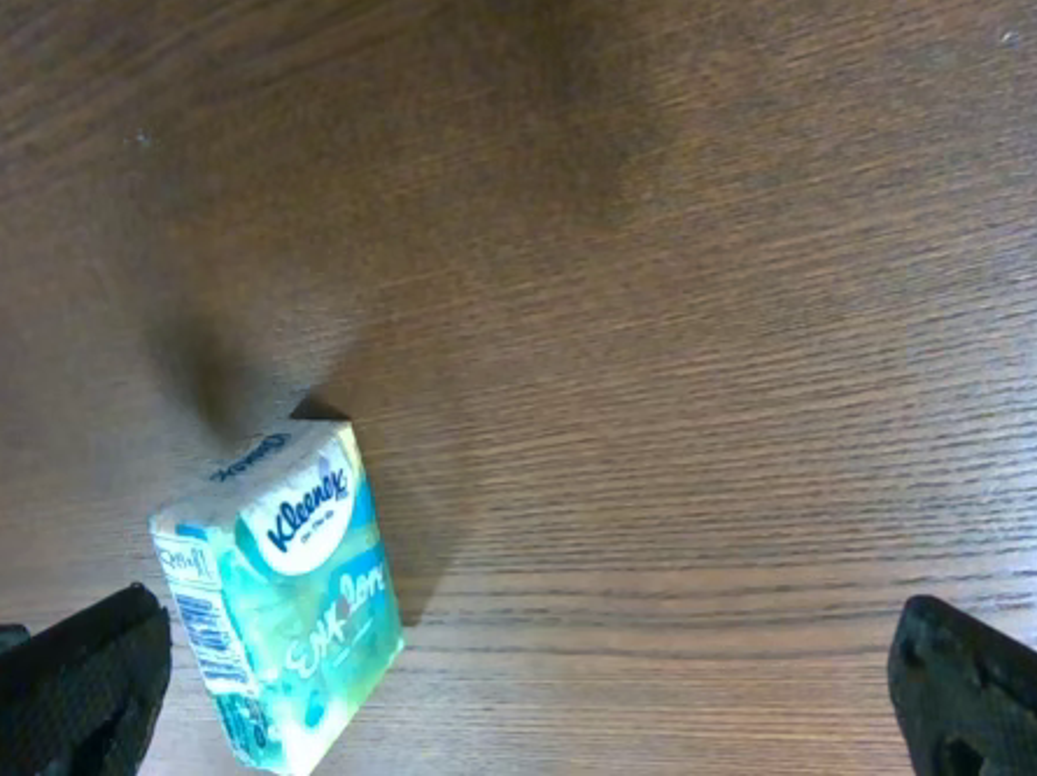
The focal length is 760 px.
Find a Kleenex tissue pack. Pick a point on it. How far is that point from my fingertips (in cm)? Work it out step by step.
Where the fingertips would meet: at (525, 632), depth ≈ 9.5 cm
Kleenex tissue pack: at (266, 544), depth ≈ 17.2 cm
Ahead = object depth - fingertip depth = 17.2 - 9.5 = 7.7 cm
Right of the fingertips ≈ -5.9 cm
Down from the fingertips ≈ 0.9 cm
Straight-line distance = √(ahead² + right² + down²) = √(7.7² + (-5.9)² + 0.9²) = 9.7 cm
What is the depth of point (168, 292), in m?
0.206
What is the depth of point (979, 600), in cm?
16.6
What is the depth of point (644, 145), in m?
0.151
